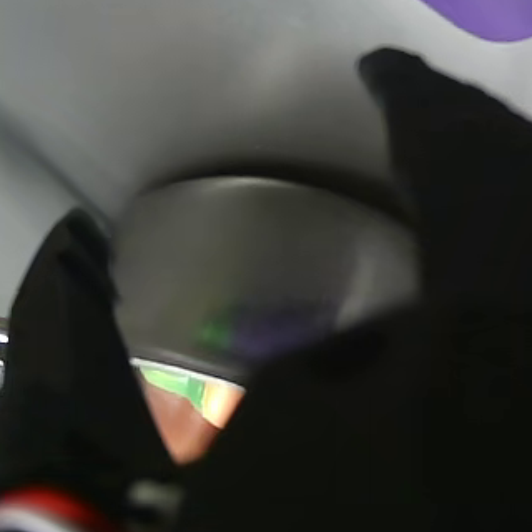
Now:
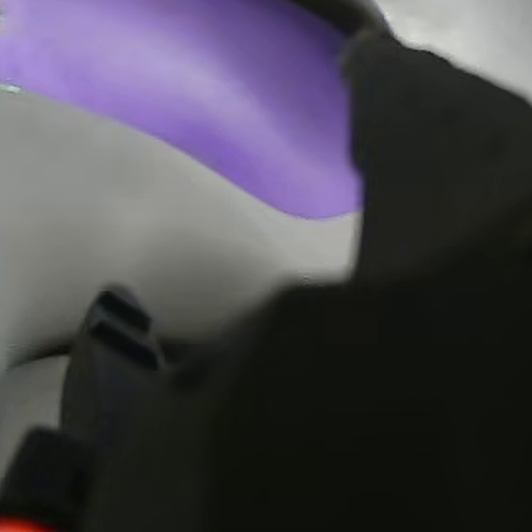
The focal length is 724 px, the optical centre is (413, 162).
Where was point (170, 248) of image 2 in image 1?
[335, 71]
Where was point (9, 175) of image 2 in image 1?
out of view
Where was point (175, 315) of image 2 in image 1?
[328, 139]
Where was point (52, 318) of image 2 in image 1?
[198, 139]
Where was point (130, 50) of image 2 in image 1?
out of view
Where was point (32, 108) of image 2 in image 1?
out of view
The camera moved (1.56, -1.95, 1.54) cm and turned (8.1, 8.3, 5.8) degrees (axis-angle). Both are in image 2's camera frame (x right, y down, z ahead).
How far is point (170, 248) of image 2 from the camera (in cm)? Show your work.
Match in image 1: (335, 71)
Lens distortion: too large to triangulate
Depth: about 21.3 cm
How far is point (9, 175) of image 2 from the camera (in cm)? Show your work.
Match in image 1: out of view, so can't triangulate
Depth: about 19.8 cm
